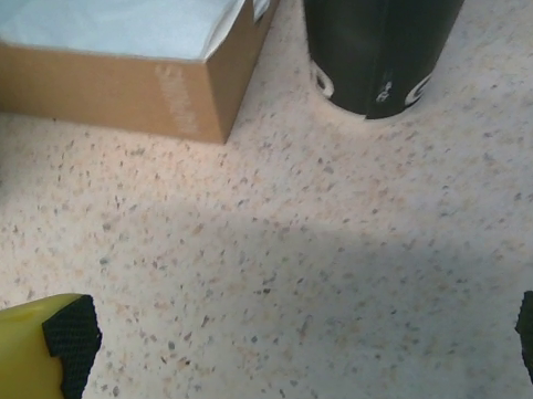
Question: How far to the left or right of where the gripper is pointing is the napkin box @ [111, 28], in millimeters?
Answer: 98 millimeters to the left

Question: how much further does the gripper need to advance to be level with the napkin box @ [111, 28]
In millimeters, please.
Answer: roughly 156 millimeters

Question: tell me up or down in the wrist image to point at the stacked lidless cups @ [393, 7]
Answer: up

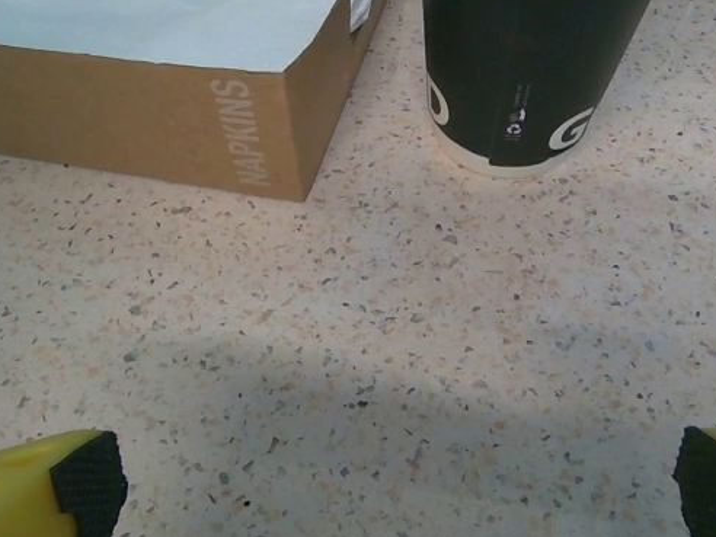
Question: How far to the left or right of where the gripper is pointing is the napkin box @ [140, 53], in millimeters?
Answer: 88 millimeters to the left

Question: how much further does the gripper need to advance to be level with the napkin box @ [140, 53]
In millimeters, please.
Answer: roughly 136 millimeters

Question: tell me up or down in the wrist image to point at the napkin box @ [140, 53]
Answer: up

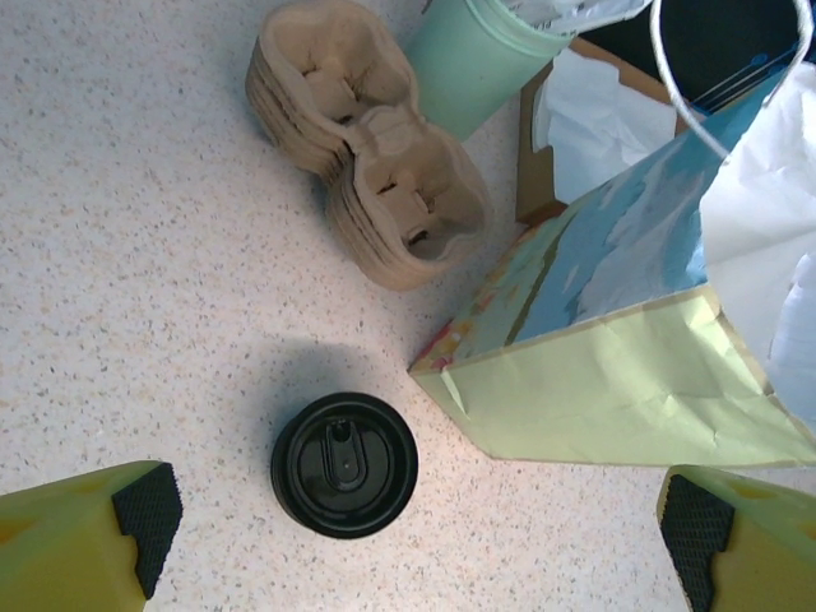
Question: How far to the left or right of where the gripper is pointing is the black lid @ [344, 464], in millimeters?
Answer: 46 millimeters to the left

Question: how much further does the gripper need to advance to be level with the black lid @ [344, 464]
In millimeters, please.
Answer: roughly 176 millimeters

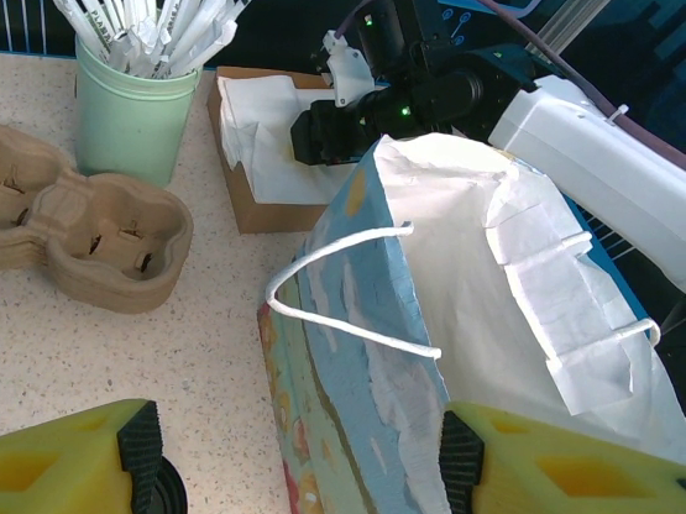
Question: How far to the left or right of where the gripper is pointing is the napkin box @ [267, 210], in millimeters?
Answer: 33 millimeters to the left

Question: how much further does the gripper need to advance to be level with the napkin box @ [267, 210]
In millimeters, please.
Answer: roughly 403 millimeters

